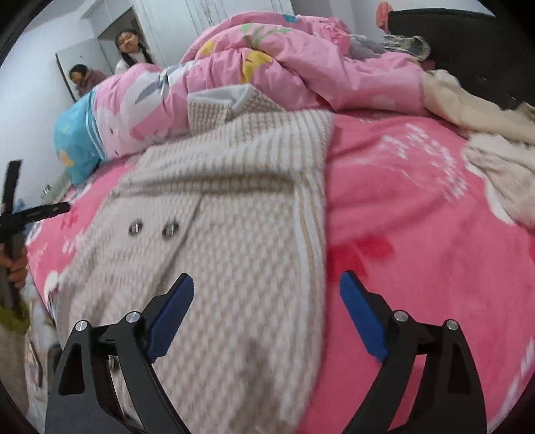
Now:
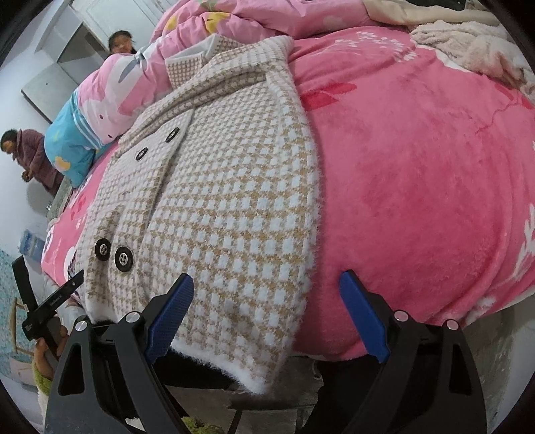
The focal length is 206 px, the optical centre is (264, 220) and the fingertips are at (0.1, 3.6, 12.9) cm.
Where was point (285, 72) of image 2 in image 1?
[318, 198]
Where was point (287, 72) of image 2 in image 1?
[320, 197]
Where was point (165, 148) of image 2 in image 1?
[160, 247]
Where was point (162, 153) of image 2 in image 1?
[156, 251]
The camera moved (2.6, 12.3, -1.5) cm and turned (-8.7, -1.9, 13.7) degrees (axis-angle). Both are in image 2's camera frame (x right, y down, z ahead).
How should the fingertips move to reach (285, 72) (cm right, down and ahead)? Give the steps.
Same point in image 1: (318, 198)
Lens distortion: too large to triangulate
Estimated depth ≈ 21.3 cm
Right of the camera ≈ 2.6 cm
Down from the camera ≈ -19.0 cm
Offset = (right, down, depth) − fingertips = (2.6, -19.0, 21.3) − (0.1, 3.6, 12.9) = (2.5, -22.6, 8.4) cm
If I closed now, would that point be between the fingertips? no
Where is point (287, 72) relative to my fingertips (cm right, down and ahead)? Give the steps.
Same point in image 1: (320, 197)
Lens distortion: too large to triangulate
Estimated depth ≈ 21.3 cm
Right of the camera ≈ 2.9 cm
Down from the camera ≈ -19.0 cm
Offset = (right, down, depth) − fingertips = (2.9, -19.0, 21.3) − (0.1, 3.6, 12.9) = (2.8, -22.6, 8.4) cm
If I closed now, would that point be between the fingertips? no
